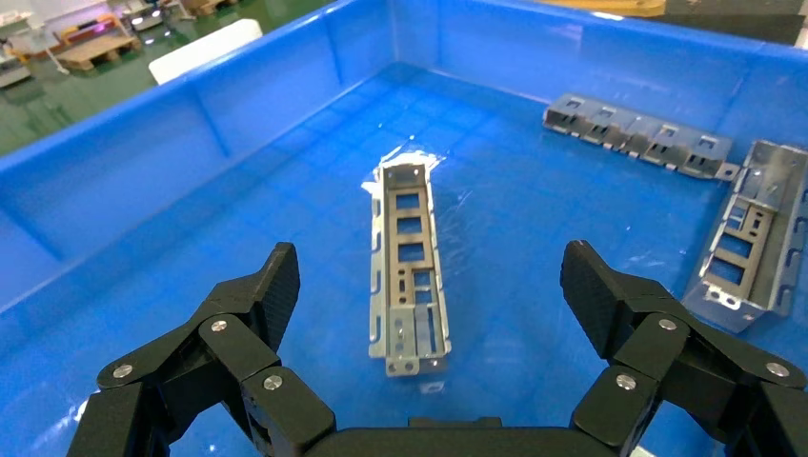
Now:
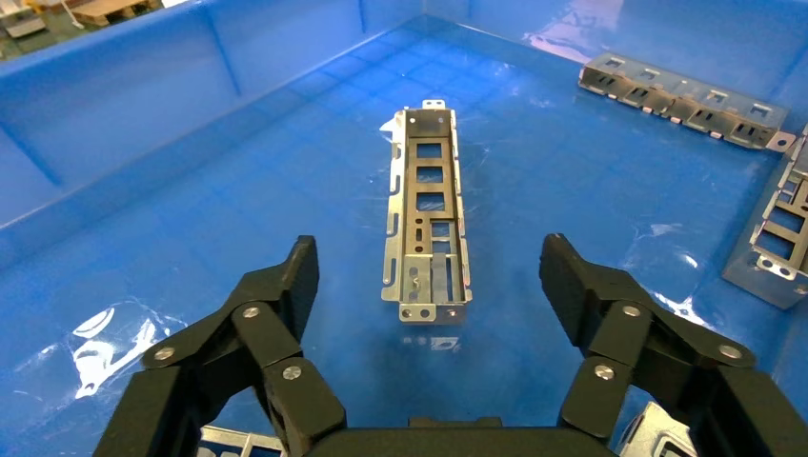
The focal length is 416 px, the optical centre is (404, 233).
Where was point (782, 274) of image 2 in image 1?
[729, 304]
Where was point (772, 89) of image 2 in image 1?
[717, 120]
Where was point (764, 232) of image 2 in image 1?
[716, 260]
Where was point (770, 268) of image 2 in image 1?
[718, 299]
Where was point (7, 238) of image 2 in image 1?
[14, 316]
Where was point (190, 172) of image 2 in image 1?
[184, 238]
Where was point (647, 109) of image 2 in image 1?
[607, 145]
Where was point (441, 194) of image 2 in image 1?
[421, 244]
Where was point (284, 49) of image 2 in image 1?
[266, 110]
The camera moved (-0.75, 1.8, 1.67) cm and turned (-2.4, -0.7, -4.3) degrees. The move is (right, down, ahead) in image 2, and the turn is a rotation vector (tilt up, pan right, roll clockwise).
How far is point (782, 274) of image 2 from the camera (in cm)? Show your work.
Same point in image 1: (729, 304)
Lens distortion: small
With the camera's turn undone = (729, 304) rotated by (2.4, 0.7, 4.3) degrees = (729, 311)
Shift in x = 729 - 782 = -53 px
Pixels from centre = 729 - 404 = 325 px
Depth = (focal length * move right - pixels from centre * move ahead) / shift = (416 * (-0.75) - 325 * 1.67) / (-53) = (-312 - 542.75) / (-53) = -854.75 / (-53) = 16.1 cm
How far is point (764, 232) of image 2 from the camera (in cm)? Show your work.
Same point in image 1: (716, 260)
Lens distortion: small
With the camera's turn undone = (716, 260) rotated by (2.4, 0.7, 4.3) degrees = (721, 266)
Shift in x = 721 - 764 = -43 px
Pixels from centre = 721 - 404 = 317 px
Depth = (focal length * move right - pixels from centre * move ahead) / shift = (416 * (-0.75) - 317 * 1.67) / (-43) = (-312 - 529.39) / (-43) = -841.39 / (-43) = 19.6 cm
